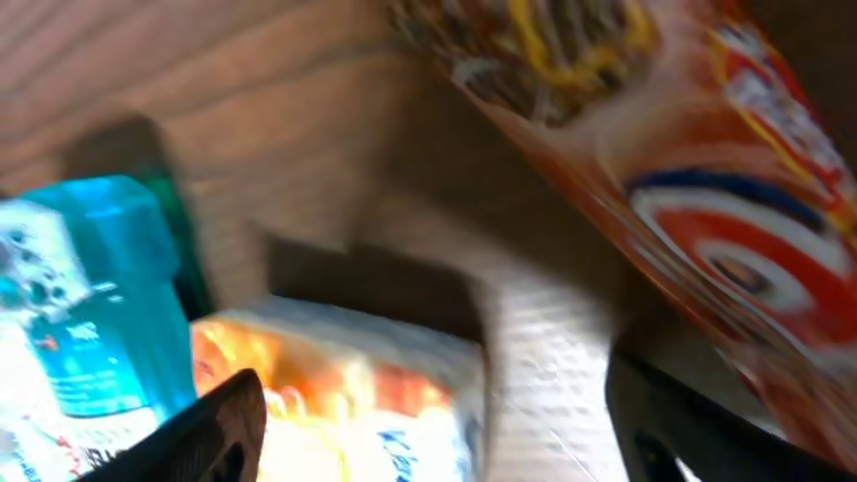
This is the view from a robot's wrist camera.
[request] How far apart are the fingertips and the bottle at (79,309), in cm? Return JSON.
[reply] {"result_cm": 10.5}
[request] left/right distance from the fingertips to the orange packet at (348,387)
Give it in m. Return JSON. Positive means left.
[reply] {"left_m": 0.016}
